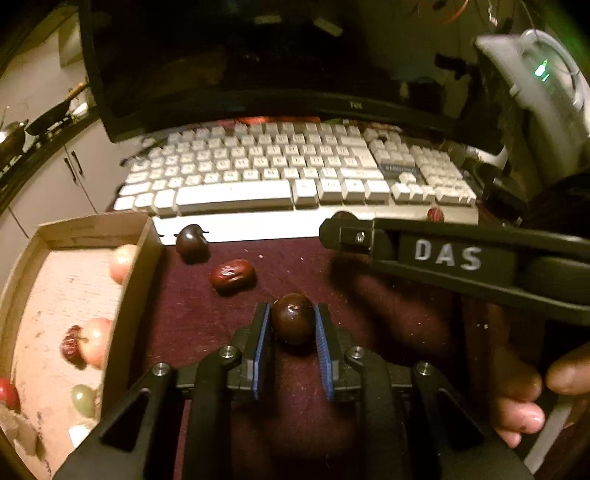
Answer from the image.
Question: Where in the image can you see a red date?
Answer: <232, 275>

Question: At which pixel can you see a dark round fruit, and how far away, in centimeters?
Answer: <292, 318>, 11.1 cm

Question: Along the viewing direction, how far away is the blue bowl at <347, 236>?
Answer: Not in frame.

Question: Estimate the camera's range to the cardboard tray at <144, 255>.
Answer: 13.6 cm.

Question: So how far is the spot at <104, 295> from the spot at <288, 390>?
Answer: 15.8 cm.

